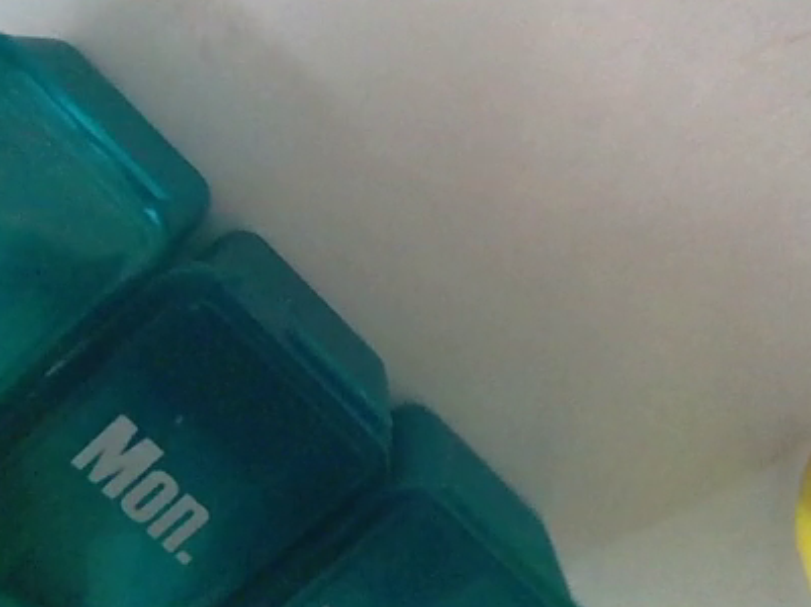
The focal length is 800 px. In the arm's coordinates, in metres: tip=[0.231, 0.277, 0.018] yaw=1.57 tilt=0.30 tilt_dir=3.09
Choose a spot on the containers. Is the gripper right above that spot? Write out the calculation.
Containers: at (146, 419)
Spot straight below the gripper: (413, 480)
Error right in the picture ≈ -0.026 m
Error up in the picture ≈ 0.015 m
Picture right, in the arm's axes = (cos(yaw), sin(yaw)) = (cos(1.57), sin(1.57)) = (0.001, 1.000)
Picture up, in the arm's axes = (-sin(yaw), cos(yaw)) = (-1.000, 0.001)
Move = error right × picture right + error up × picture up = -0.026 × (0.001, 1.000) + 0.015 × (-1.000, 0.001) = (-0.015, -0.026) m
Target = tip + move = (0.231, 0.277) + (-0.015, -0.026) = (0.216, 0.251) m
Length of the move = √((-0.015)² + (-0.026)²) = 0.030 m
Lined up (within 0.02 m)? 0.030 ≥ 0.02, so no
